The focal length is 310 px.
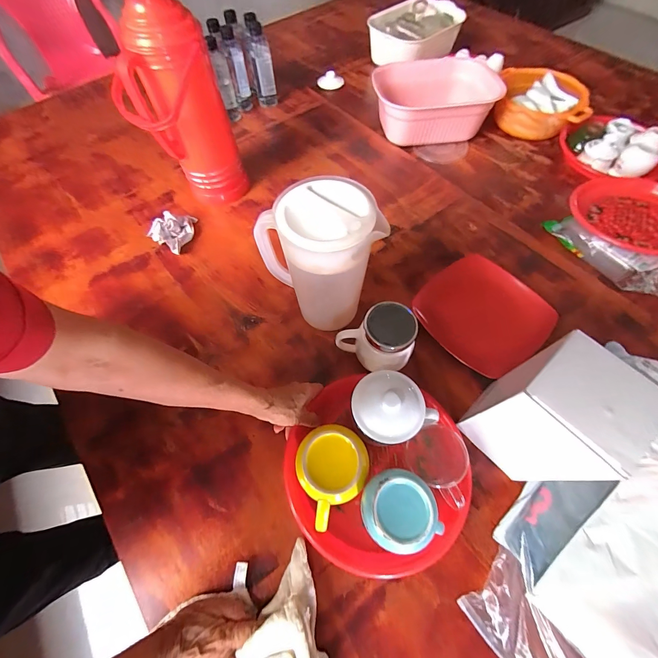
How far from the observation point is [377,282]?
60.2 centimetres

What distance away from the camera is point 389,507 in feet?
1.102

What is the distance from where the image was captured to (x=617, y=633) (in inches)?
13.11

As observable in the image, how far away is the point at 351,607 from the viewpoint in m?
0.383

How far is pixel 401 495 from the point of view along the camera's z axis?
1.118ft

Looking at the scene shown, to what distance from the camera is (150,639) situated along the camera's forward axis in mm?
342

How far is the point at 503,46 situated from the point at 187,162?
1213mm

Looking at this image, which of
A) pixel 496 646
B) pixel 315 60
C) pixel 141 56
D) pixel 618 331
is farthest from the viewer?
pixel 315 60

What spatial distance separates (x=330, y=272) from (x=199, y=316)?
1.046 feet

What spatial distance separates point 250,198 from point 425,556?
2.446 ft

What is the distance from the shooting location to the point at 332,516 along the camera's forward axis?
424 millimetres

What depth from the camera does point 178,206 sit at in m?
0.725

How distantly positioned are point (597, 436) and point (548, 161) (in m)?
0.810

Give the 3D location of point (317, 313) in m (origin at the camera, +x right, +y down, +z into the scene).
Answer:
(-0.019, -0.026, 0.524)

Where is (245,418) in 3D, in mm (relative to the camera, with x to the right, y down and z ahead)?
(-134, 144, 491)

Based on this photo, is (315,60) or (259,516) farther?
(315,60)

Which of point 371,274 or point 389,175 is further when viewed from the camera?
point 389,175

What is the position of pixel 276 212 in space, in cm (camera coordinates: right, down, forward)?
(-6.5, -14.5, 38.3)

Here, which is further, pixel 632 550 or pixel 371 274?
pixel 371 274

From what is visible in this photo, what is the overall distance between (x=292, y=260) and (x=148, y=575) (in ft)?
1.509

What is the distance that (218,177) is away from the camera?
2.178 feet

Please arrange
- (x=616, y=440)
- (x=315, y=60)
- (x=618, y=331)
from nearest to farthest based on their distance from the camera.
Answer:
(x=616, y=440)
(x=618, y=331)
(x=315, y=60)

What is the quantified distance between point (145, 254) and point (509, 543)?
80.6 cm
